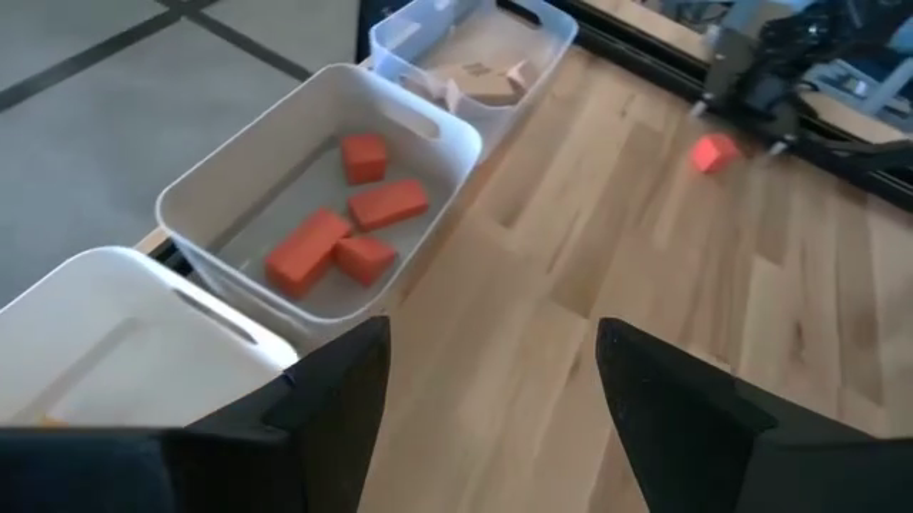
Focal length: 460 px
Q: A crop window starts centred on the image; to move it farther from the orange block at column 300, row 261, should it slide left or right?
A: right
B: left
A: A
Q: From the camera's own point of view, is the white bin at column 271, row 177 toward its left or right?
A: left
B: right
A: A
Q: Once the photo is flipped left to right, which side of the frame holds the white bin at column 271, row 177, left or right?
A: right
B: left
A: A
